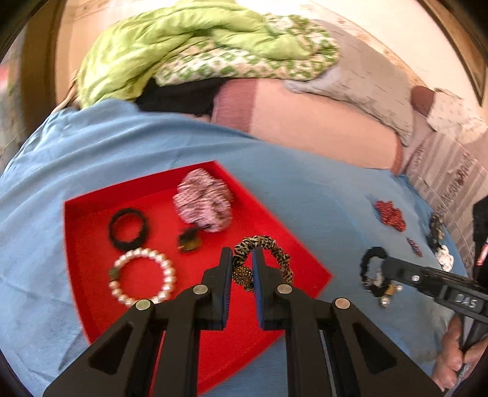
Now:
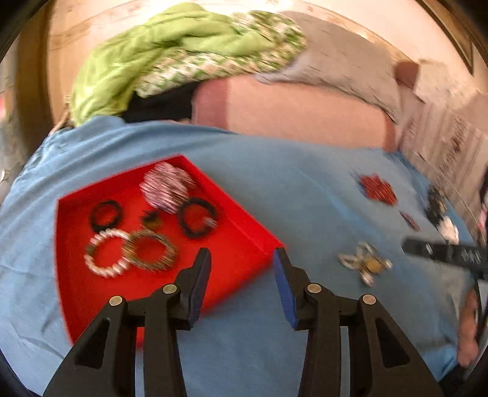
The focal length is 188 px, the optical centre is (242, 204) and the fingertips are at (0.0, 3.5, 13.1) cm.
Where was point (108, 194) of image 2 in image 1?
[129, 200]
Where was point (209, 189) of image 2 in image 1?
[249, 206]
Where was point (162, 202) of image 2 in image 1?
[199, 218]
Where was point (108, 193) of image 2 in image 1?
[129, 199]
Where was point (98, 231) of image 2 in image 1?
[121, 248]
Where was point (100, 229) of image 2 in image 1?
[124, 246]
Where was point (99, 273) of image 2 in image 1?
[128, 303]
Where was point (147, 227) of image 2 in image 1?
[183, 248]
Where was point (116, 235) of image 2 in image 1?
[145, 257]
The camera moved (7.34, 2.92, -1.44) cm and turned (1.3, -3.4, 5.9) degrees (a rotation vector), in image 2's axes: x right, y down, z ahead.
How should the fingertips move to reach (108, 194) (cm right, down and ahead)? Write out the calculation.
In image 1: (129, 200)
Lens distortion: too large to triangulate
Depth ≈ 24.6 cm
Right of the camera ≈ -21.6 cm
Down from the camera ≈ -1.5 cm
From the fingertips = (right, down, depth) − fingertips = (-21.6, -1.5, 24.6) − (0.0, 3.5, 13.1) = (-21.6, -5.0, 11.5) cm
Between the fingers? no
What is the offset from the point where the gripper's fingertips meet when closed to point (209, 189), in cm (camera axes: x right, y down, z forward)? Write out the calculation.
In image 1: (249, 206)
Lens distortion: small
With the camera's turn undone = (249, 206) rotated by (-1.3, 3.4, -5.9) degrees = (261, 209)
Shift in x = 261 − 209 = 52 px
Pixels from centre = 261 − 242 = 19 px
Depth = (focal length × move right − pixels from centre × move ahead) ÷ shift = (188 × 7.34 − 19 × (-1.44)) ÷ 52 = (1379.92 − (-27.36)) ÷ 52 = 1407.28 ÷ 52 = 27.1 cm
Right of the camera = (x − centre x) × depth ÷ focal length = (209 − 242) × 27.1 ÷ 188 = -4.8 cm
Down from the camera = (y − centre y) × depth ÷ focal length = (189 − 204) × 27.1 ÷ 188 = -2.2 cm
From the fingertips = (right, down, depth) − fingertips = (-4.8, -2.2, 27.1) − (0.0, 3.5, 13.1) = (-4.8, -5.7, 14.0) cm
Between the fingers? no
